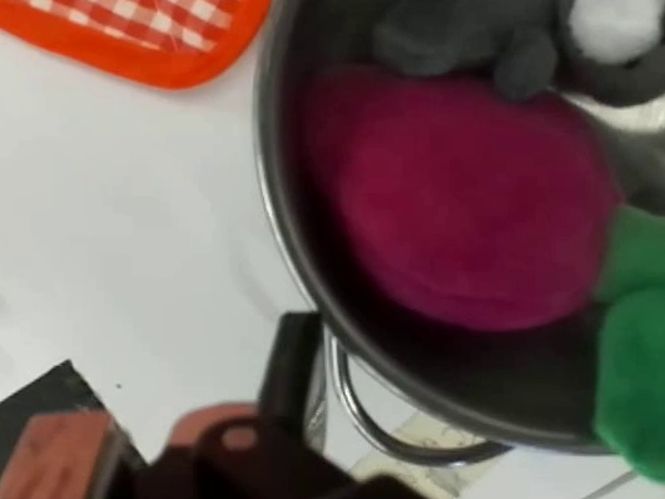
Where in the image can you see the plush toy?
(477, 201)

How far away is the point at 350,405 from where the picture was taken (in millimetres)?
234

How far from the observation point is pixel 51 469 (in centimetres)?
10.8

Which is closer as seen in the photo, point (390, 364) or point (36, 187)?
point (390, 364)

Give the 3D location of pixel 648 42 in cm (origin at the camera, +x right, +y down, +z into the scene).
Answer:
(6.3, -4.2, 17.9)

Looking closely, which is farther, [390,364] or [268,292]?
[268,292]

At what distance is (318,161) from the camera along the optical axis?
0.577ft

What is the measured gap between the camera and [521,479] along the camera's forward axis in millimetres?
240

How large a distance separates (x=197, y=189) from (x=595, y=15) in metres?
0.103

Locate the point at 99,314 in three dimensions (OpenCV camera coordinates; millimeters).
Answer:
(-58, 16, 238)

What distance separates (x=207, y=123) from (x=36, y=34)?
43 mm

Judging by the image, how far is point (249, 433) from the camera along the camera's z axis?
11.6 cm

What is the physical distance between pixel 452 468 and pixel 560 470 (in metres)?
0.029

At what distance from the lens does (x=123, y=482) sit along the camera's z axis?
0.362 feet

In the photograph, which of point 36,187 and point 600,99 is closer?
point 600,99

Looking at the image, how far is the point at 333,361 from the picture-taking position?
228 mm

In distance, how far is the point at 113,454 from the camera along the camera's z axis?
112mm

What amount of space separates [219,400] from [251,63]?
8.6 cm
